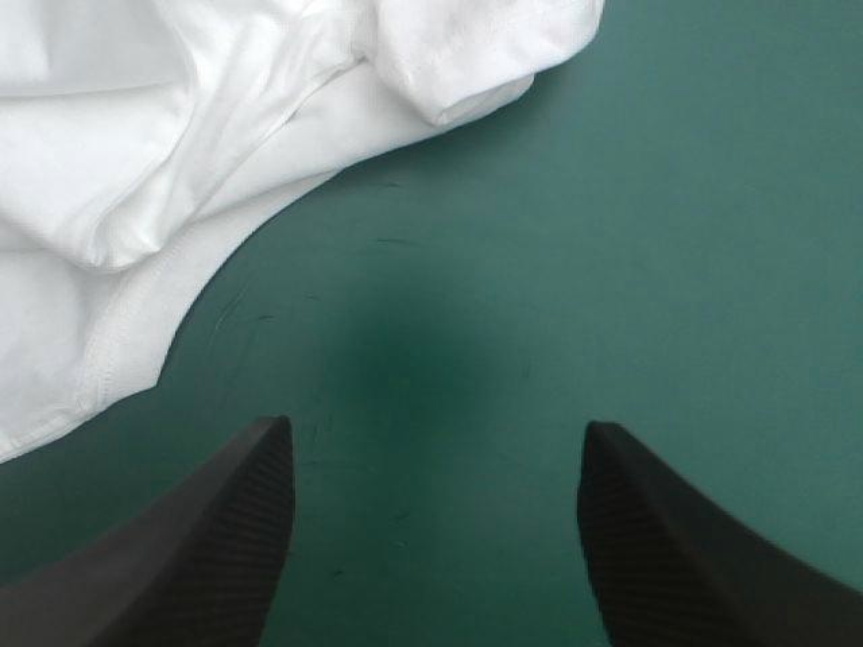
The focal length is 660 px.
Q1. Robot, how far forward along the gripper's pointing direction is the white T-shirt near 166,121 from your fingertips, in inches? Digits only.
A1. 5.8

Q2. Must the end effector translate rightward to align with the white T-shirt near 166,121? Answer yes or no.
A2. no

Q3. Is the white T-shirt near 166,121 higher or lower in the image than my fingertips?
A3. higher

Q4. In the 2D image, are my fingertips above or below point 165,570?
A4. above

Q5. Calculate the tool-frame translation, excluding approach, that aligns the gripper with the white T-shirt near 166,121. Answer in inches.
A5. left by 3.9 / up by 1.8

